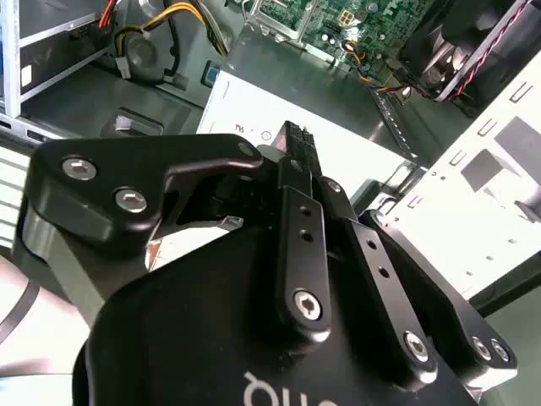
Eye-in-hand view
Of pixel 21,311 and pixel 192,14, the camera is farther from pixel 21,311.
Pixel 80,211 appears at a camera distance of 6.9 cm.
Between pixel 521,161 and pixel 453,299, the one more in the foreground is pixel 453,299.
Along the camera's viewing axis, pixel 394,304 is 8.1 cm out.
